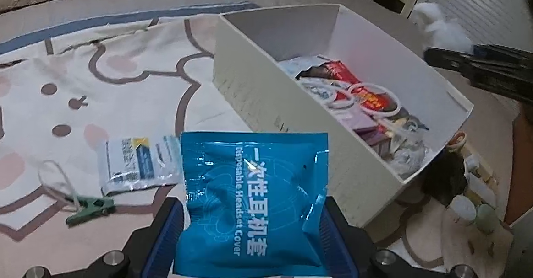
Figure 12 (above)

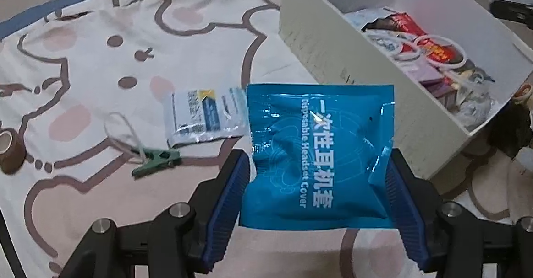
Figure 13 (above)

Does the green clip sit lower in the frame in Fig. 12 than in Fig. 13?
yes

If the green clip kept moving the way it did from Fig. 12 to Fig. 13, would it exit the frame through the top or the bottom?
the top

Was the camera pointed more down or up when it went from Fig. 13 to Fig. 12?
up

